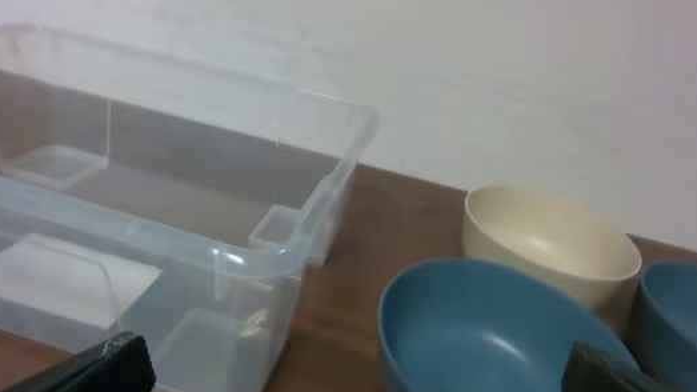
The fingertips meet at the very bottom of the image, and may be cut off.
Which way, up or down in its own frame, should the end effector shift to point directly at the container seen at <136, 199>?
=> down
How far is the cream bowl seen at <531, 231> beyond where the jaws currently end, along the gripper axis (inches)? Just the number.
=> 14.6
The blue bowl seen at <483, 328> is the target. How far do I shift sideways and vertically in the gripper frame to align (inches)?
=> right by 4.2, down by 6.2
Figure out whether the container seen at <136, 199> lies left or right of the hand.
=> left
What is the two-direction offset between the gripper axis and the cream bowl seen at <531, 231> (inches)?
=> right by 8.0, down by 5.9
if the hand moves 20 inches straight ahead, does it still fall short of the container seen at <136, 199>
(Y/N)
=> N.
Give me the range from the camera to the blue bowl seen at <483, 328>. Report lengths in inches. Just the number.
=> 13.7
